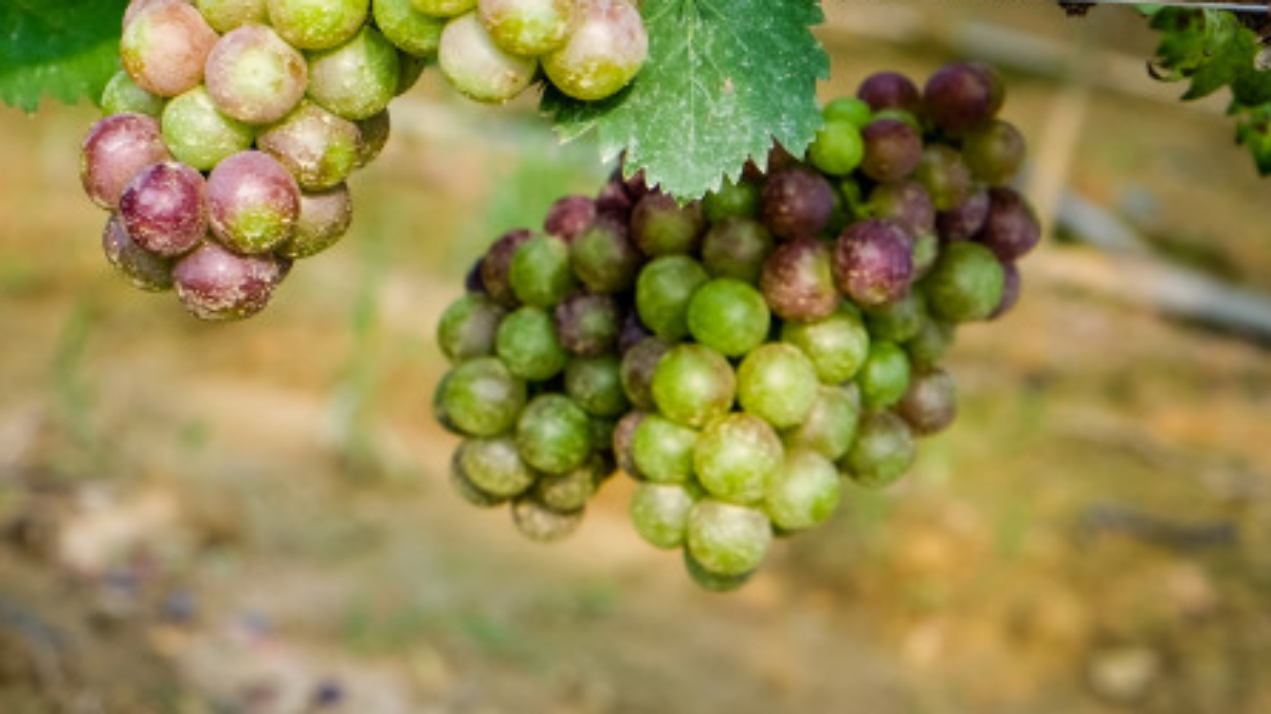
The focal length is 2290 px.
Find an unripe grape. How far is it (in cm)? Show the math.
Location: (598, 49)
Edges: (567, 95), (629, 4)
Apparent span = sqrt((629 - 567)^2 + (95 - 4)^2) = 110 px
Actual span: about 2.2 cm
Distance from the camera = focal length * actual span / apparent span = 2290 * 2.2 / 110 = 45.8 cm
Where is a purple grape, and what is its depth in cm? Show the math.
Location: (226, 283)
Edges: (174, 283), (285, 274)
Apparent span = sqrt((285 - 174)^2 + (283 - 274)^2) = 111 px
Actual span: about 2.2 cm
Distance from the camera = focal length * actual span / apparent span = 2290 * 2.2 / 111 = 45.4 cm
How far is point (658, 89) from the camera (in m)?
0.48
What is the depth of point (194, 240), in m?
0.45
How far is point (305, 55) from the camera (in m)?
0.47
